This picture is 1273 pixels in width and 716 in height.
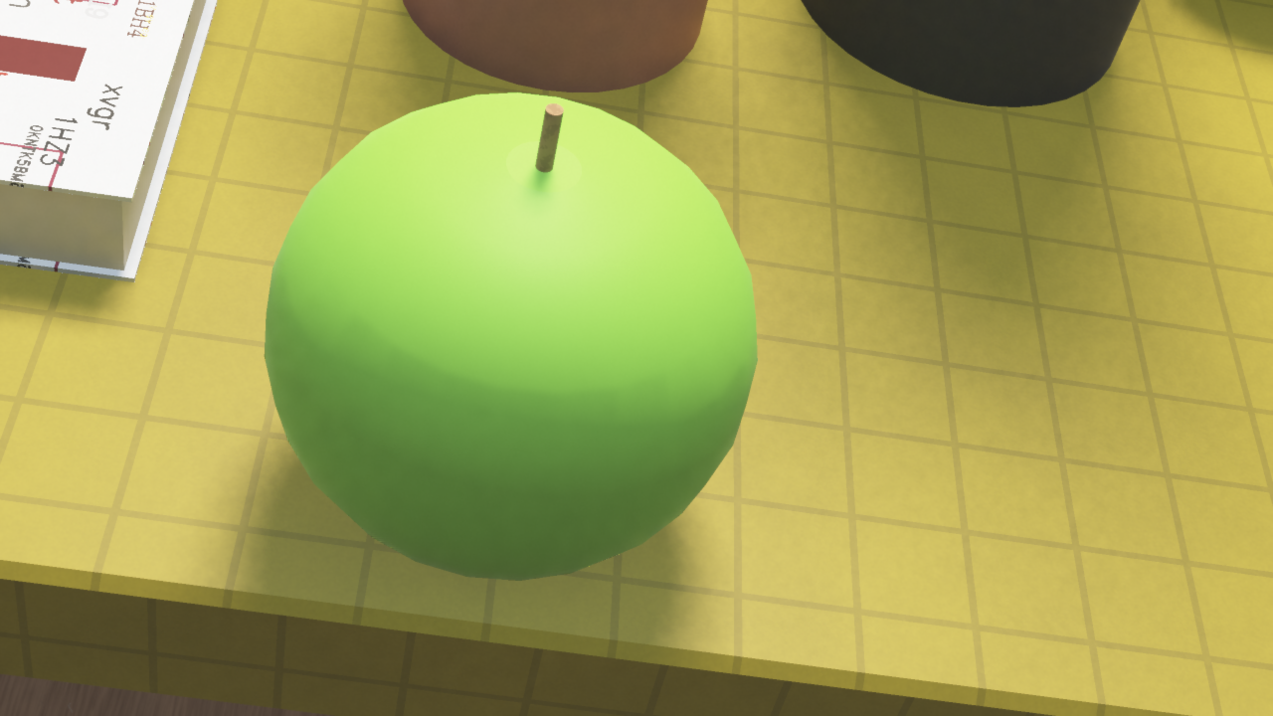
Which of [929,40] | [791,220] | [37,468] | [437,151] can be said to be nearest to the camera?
[437,151]

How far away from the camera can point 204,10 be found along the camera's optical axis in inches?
14.60

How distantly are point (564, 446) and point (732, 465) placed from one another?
2.86 inches

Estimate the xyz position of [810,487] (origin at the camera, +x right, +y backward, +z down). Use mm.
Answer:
(29, -313, 22)

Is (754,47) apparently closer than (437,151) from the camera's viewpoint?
No

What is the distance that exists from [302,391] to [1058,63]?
20.4 centimetres

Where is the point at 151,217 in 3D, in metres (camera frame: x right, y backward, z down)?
(-0.086, -0.329, -0.025)

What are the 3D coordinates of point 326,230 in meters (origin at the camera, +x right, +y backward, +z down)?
(-0.043, -0.255, -0.018)

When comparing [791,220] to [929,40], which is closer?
[791,220]

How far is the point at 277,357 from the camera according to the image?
0.854 ft

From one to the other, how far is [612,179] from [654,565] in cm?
7.1

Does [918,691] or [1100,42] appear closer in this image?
[918,691]

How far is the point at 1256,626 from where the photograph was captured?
12.19 inches

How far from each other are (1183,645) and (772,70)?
6.01 inches

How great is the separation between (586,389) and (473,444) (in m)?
0.017

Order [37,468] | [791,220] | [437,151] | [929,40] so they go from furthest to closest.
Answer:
[929,40], [791,220], [37,468], [437,151]

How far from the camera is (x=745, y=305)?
0.876 feet

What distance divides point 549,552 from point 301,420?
39 millimetres

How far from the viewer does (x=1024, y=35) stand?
0.384 m

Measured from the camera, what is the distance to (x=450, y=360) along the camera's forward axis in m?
0.243

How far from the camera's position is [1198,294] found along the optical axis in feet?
1.201

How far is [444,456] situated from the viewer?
24.7 centimetres

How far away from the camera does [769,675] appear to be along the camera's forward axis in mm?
288
